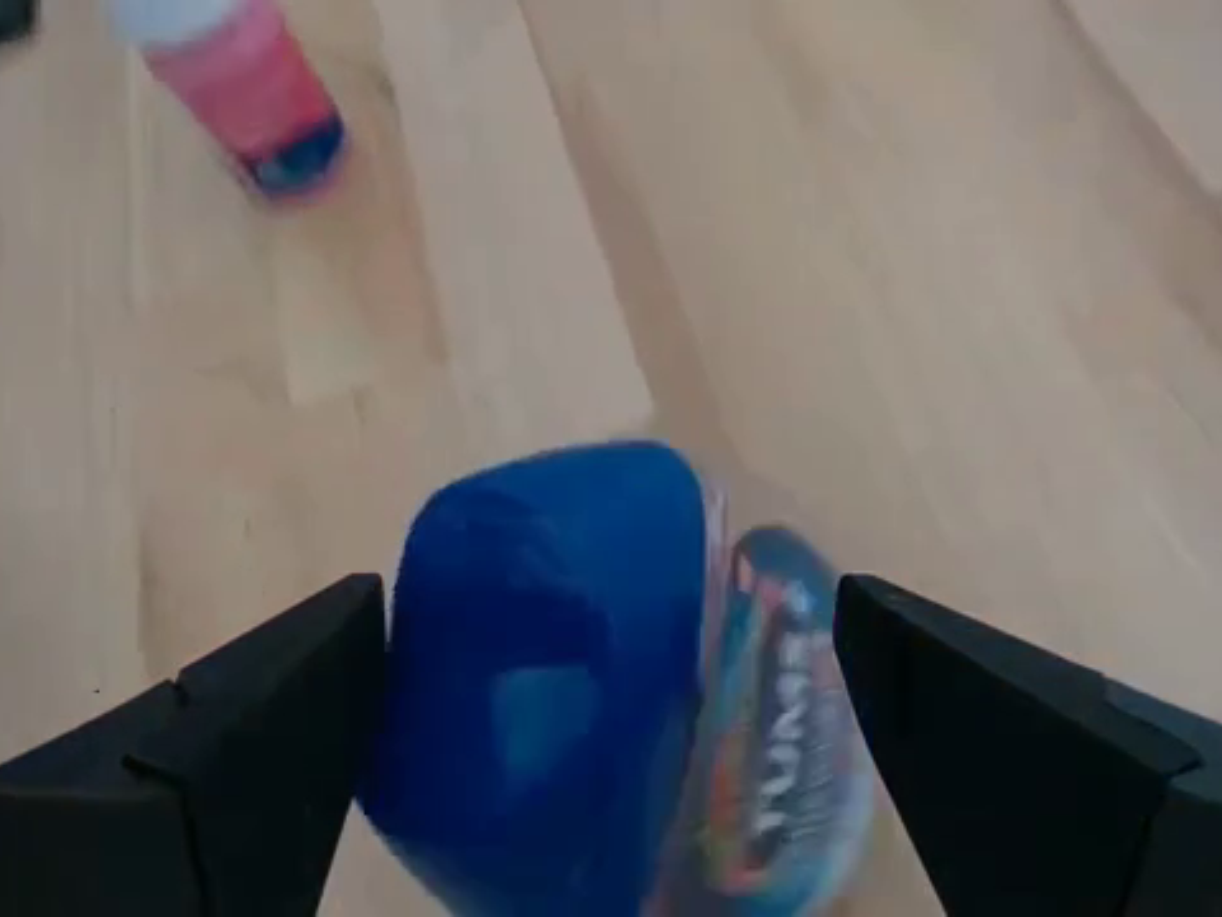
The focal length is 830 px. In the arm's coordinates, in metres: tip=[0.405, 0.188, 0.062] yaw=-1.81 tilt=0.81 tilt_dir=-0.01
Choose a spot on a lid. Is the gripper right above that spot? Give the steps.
Lid: pixel (495, 635)
Where the gripper would land: (620, 603)
Offset right in the image ≈ -0.011 m
Offset up in the image ≈ -0.008 m
Image right, in the arm's axes = (cos(yaw), sin(yaw)) = (cos(-1.81), sin(-1.81)) = (-0.237, -0.972)
Image up, in the arm's axes = (-sin(yaw), cos(yaw)) = (0.972, -0.237)
Move = offset right * image right + offset up * image up = -0.011 * (-0.237, -0.972) + (-0.008) * (0.972, -0.237) = (-0.005, 0.013) m
Goal = tip + move = (0.405, 0.188) + (-0.005, 0.013) = (0.400, 0.201) m
Length of the move = sqrt((-0.005)^2 + 0.013^2) = 0.014 m
Lined up (within 0.02 m)? 0.014 < 0.02, so yes
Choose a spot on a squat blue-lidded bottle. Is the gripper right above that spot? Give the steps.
Squat blue-lidded bottle: pixel (574, 676)
Where the gripper would land: (620, 603)
Offset right in the image ≈ -0.002 m
Offset up in the image ≈ -0.012 m
Image right, in the arm's axes = (cos(yaw), sin(yaw)) = (cos(-1.81), sin(-1.81)) = (-0.237, -0.972)
Image up, in the arm's axes = (-sin(yaw), cos(yaw)) = (0.972, -0.237)
Move = offset right * image right + offset up * image up = -0.002 * (-0.237, -0.972) + (-0.012) * (0.972, -0.237) = (-0.011, 0.005) m
Goal = tip + move = (0.405, 0.188) + (-0.011, 0.005) = (0.394, 0.193) m
Length of the move = sqrt((-0.011)^2 + 0.005^2) = 0.012 m
Lined up (within 0.02 m)? 0.012 < 0.02, so yes
